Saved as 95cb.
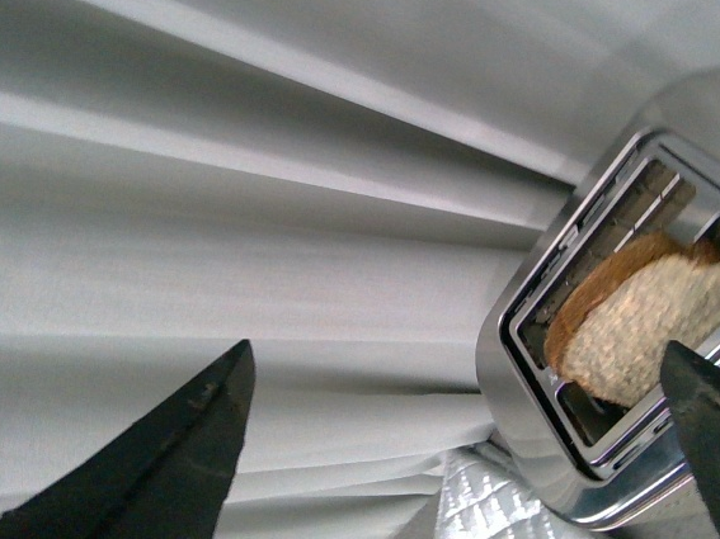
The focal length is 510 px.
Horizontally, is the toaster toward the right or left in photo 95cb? right
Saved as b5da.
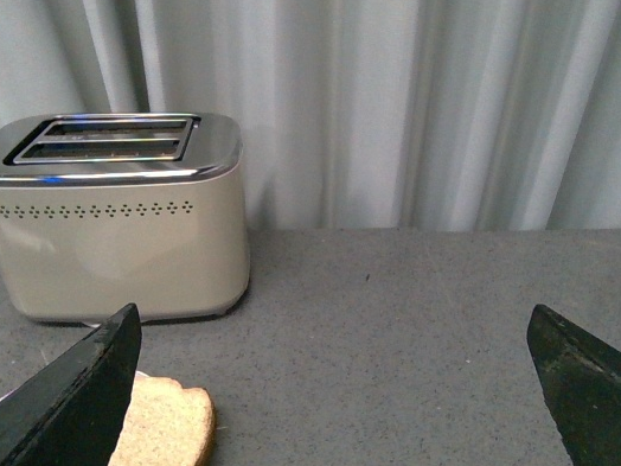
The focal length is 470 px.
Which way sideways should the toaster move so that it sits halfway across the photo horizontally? right
